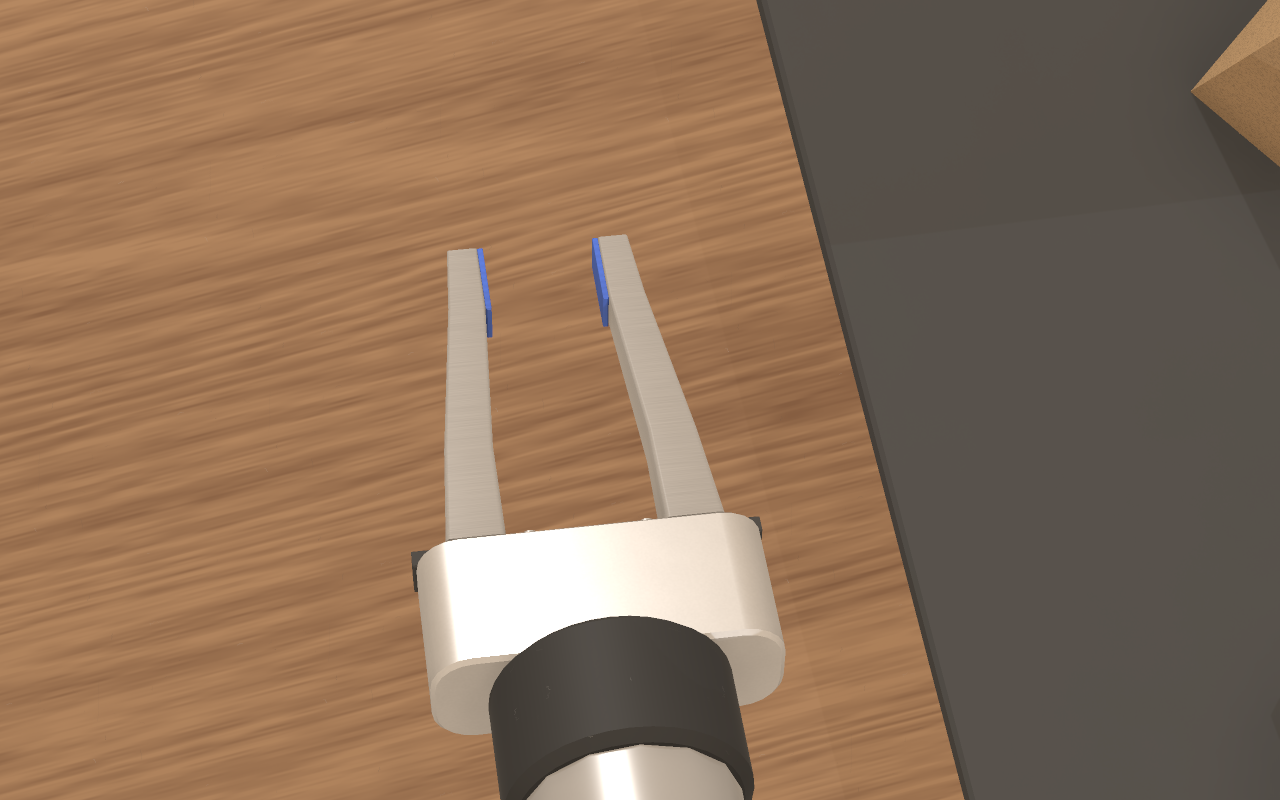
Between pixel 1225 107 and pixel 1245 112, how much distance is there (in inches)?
0.65

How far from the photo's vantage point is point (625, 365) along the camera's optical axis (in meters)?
0.87

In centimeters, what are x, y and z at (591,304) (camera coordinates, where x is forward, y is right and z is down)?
(176.9, -3.1, -6.0)

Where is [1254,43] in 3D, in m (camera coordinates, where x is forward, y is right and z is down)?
(0.994, 0.218, -0.126)

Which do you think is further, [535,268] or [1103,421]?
[535,268]

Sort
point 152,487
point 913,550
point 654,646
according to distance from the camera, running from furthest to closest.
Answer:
1. point 152,487
2. point 913,550
3. point 654,646

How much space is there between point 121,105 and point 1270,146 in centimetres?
90.8

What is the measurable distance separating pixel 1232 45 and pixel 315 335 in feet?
2.71

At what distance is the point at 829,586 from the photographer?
5.795 feet

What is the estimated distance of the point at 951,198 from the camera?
3.561 ft

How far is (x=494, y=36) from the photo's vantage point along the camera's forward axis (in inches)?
69.71

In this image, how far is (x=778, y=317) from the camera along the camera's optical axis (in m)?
1.77

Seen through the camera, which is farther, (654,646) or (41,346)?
(41,346)

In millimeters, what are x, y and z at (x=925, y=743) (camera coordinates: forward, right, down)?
(1765, 180, 216)

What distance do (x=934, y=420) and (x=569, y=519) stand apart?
2.311 ft

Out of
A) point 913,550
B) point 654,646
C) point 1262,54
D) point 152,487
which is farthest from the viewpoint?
point 152,487

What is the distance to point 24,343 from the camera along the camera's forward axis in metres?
1.77

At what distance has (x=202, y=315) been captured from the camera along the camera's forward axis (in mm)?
1770

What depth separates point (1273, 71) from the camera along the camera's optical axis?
0.97m

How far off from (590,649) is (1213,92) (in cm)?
42.3

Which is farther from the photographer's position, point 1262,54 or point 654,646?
point 1262,54

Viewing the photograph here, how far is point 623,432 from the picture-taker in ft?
5.80

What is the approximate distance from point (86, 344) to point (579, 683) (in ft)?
3.54
